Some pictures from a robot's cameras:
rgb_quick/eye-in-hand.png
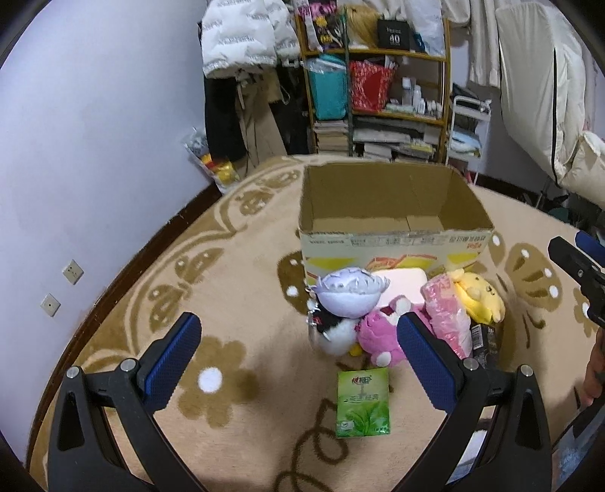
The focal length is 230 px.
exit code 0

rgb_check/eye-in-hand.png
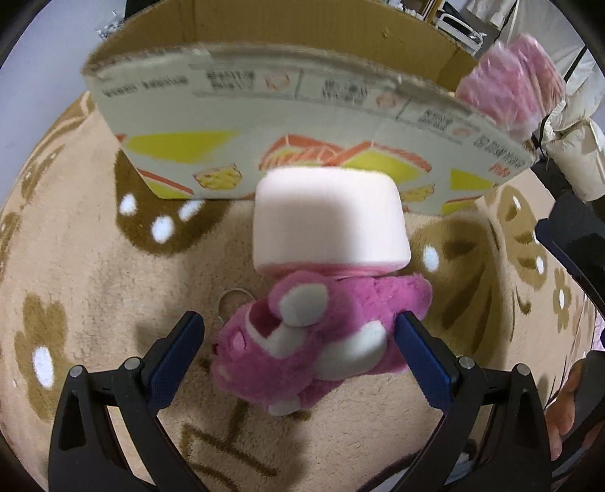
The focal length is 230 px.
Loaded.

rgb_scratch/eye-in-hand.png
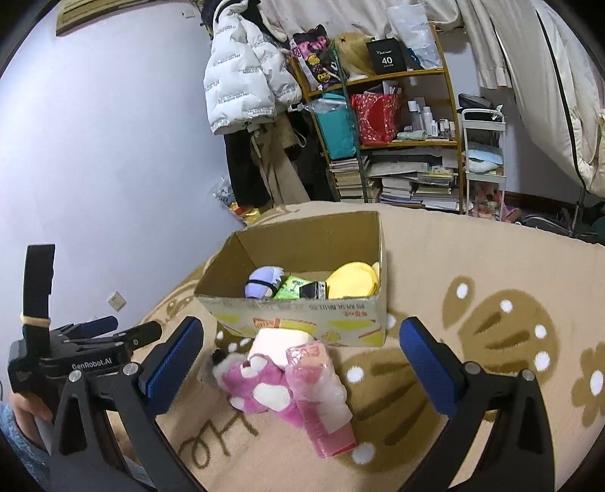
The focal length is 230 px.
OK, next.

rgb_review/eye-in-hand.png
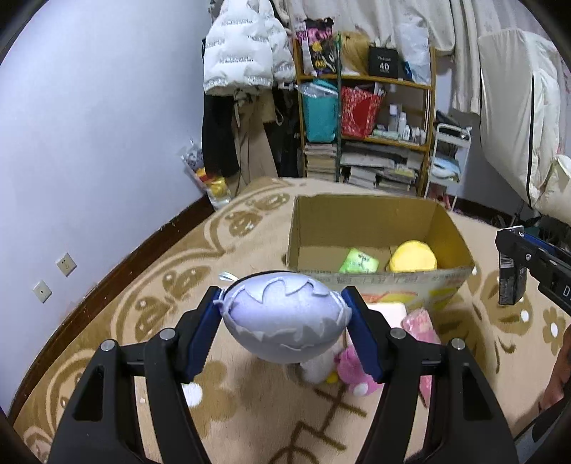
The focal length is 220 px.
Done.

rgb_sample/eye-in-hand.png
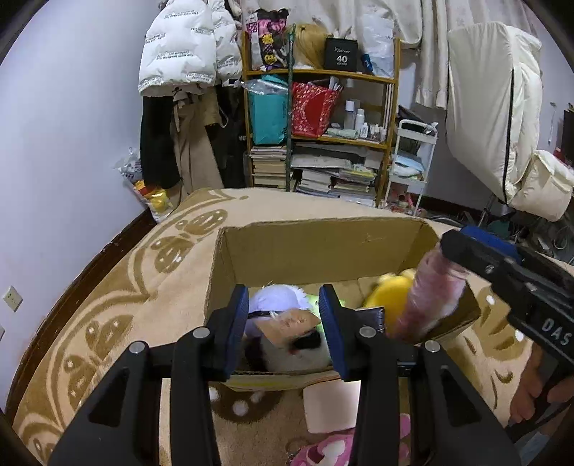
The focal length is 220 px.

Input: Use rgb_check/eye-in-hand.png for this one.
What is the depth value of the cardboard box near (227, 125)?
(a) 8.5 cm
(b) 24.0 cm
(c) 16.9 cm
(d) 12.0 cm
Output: a
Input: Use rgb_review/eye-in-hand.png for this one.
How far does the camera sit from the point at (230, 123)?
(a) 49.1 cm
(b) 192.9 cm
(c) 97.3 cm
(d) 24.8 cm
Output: c
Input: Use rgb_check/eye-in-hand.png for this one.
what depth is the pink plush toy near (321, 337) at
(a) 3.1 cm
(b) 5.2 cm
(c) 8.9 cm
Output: c
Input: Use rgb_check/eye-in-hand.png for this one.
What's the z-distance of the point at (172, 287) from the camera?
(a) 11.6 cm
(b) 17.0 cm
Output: a
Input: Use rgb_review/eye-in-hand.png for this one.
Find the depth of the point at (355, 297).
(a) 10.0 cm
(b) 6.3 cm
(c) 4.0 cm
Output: a
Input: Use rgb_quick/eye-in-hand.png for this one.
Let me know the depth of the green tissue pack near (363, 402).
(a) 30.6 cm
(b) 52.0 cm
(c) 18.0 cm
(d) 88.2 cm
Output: c
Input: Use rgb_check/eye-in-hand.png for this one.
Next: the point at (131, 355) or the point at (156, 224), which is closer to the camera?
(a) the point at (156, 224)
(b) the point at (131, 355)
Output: b
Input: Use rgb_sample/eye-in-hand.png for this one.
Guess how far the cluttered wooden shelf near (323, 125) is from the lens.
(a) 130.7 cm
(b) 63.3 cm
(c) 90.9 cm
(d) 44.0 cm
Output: c
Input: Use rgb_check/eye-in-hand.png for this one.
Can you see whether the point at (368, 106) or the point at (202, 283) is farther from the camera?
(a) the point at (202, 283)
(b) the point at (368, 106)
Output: a
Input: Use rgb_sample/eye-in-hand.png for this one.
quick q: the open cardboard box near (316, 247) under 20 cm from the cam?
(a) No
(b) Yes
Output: a
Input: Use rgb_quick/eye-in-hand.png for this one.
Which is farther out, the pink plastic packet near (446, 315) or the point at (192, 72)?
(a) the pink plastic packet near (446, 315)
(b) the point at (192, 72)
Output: b
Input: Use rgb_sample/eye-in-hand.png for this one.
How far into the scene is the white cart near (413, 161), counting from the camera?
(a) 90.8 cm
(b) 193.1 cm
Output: a
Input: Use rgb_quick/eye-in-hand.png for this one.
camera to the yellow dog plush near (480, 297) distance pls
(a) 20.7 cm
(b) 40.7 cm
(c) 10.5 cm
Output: a
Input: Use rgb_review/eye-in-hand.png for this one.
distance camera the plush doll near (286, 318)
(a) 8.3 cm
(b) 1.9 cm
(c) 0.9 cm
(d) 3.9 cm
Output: a
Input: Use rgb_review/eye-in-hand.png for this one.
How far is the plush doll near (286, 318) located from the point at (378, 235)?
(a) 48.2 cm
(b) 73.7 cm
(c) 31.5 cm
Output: c
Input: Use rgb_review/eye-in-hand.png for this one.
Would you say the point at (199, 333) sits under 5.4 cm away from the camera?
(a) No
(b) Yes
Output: a
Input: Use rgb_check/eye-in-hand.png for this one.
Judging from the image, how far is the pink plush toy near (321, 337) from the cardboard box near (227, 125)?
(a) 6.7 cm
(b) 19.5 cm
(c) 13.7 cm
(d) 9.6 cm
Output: d
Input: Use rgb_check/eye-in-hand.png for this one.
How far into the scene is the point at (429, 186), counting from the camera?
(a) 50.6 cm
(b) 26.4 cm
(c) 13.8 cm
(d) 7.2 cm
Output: c
